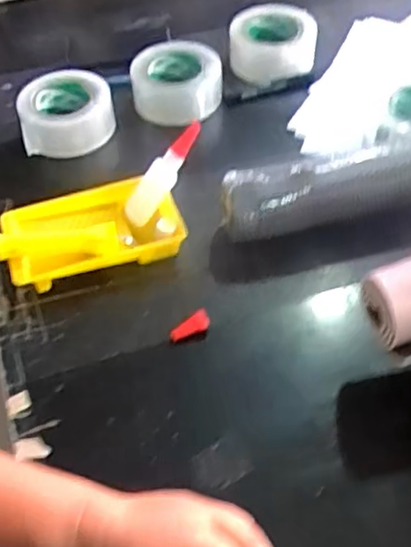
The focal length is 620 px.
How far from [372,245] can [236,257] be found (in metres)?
0.162

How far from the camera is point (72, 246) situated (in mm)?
715

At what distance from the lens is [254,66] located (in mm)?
994

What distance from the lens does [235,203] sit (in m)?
0.745

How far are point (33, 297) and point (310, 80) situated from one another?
0.544 metres

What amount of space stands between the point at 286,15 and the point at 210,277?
1.705ft

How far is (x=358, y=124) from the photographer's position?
0.905m

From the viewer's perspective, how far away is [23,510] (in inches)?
15.53

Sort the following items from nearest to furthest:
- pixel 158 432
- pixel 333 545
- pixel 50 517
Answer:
pixel 50 517 < pixel 333 545 < pixel 158 432

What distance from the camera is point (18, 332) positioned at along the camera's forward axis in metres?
0.694

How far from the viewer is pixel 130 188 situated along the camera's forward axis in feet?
2.574

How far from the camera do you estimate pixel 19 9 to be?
3.973 feet

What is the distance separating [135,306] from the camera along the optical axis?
2.321 feet

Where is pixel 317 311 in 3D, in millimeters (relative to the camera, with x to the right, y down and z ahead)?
(127, 45, 704)

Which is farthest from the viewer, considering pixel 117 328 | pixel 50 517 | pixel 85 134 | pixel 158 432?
pixel 85 134

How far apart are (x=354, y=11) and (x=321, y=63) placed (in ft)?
0.540

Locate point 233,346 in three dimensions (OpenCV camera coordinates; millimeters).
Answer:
(30, 82, 672)

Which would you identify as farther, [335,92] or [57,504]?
[335,92]

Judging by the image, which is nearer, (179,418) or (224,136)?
(179,418)

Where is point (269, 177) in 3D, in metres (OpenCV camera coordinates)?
(0.072, -0.105, 0.730)

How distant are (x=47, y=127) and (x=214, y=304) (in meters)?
0.369

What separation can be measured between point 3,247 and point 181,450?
30.6 cm

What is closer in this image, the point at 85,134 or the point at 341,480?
the point at 341,480
